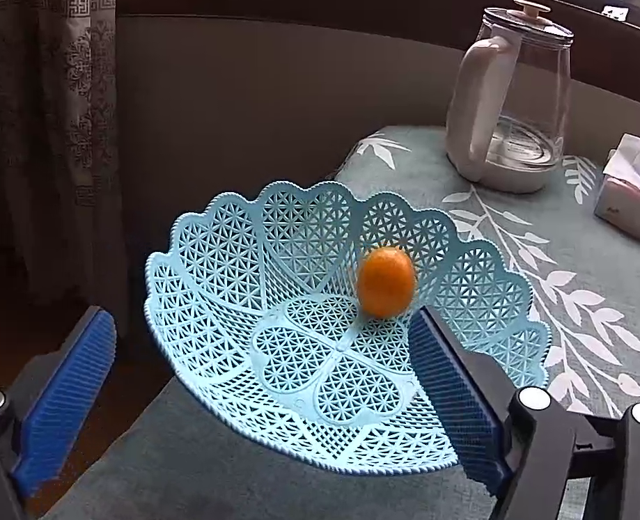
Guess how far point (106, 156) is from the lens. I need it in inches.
It's roughly 32.0 inches from the lens.

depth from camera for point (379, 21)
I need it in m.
0.605 metres, roughly.

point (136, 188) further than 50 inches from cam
No.

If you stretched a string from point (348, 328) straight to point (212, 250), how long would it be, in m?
My estimate is 0.097 metres.

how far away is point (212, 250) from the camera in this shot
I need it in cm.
The depth is 25.7 centimetres.

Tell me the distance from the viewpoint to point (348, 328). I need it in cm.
That's 26.8 centimetres.

